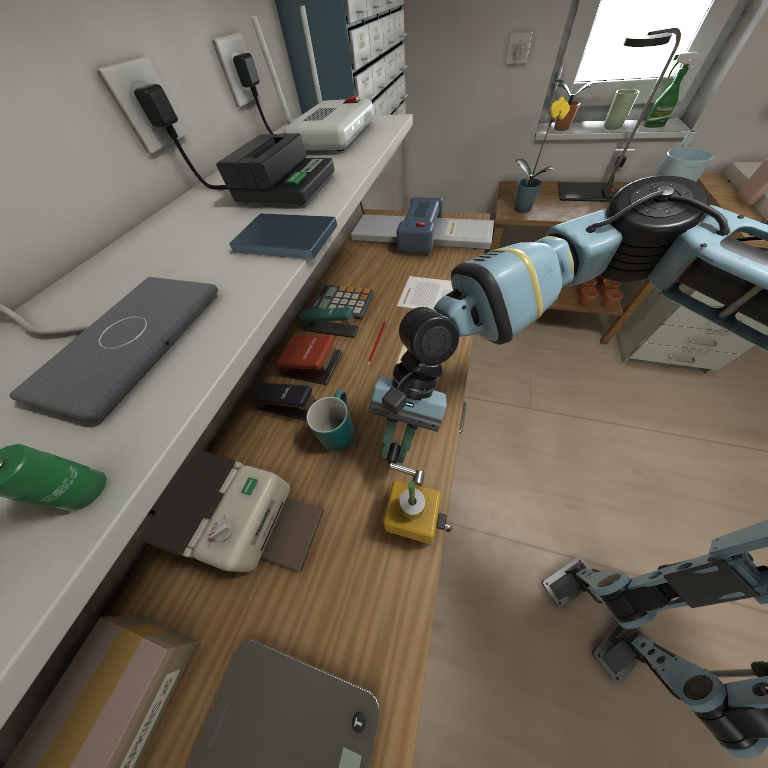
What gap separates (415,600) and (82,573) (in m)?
0.422

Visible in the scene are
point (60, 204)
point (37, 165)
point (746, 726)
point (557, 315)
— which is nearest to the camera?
point (37, 165)

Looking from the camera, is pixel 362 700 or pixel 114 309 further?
pixel 362 700

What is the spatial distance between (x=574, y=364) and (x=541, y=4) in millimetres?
1577

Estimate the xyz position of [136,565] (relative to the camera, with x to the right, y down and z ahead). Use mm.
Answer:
(-440, 323, 499)

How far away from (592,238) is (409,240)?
674 millimetres

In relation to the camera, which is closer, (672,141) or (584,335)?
(672,141)

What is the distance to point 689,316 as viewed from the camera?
132.5cm

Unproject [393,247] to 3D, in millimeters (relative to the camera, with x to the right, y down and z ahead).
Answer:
(34, -495, 1017)

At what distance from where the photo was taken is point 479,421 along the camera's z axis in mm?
1530

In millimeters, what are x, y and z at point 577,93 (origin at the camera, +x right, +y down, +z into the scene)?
(881, -1322, 1276)

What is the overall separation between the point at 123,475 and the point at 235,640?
1.352 ft

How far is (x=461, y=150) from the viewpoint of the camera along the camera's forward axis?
59.59 inches

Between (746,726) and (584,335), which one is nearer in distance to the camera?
(746,726)

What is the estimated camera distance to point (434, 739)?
0.909 meters

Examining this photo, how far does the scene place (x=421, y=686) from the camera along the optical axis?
38.3cm

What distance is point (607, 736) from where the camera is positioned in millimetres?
882

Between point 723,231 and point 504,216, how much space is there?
1243mm

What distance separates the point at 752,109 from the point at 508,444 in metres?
1.712

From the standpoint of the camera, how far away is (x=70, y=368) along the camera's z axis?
23.3 centimetres

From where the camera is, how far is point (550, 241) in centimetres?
36.4

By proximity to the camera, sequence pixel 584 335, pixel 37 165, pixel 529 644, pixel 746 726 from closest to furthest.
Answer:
pixel 37 165
pixel 746 726
pixel 529 644
pixel 584 335

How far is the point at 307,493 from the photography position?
21.43 inches
